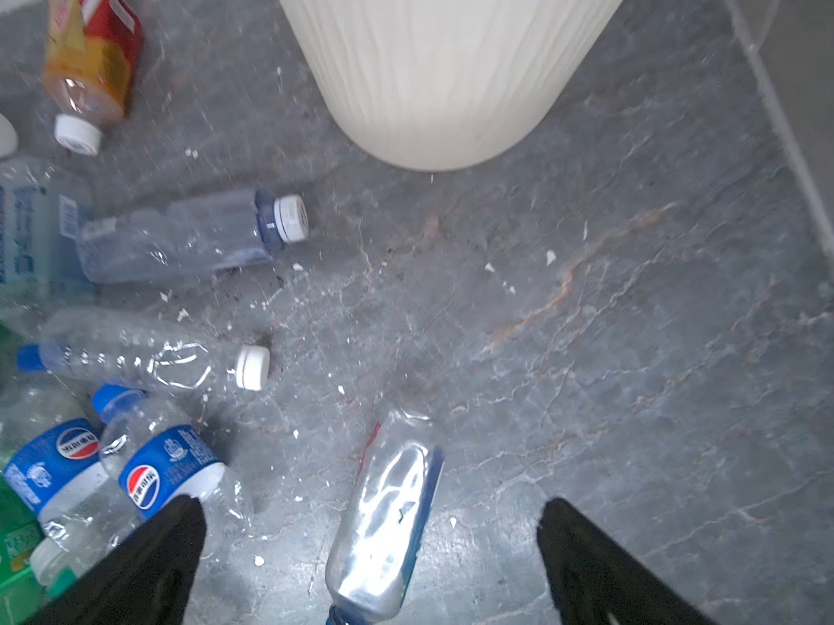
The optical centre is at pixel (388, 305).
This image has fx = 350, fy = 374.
how far away is the orange-labelled bottle from the gripper's fingertips in x, y and z? use inches and camera axes x right, y down, z forward, measuring from the fingertips. (-9.1, -10.9, 8.0)
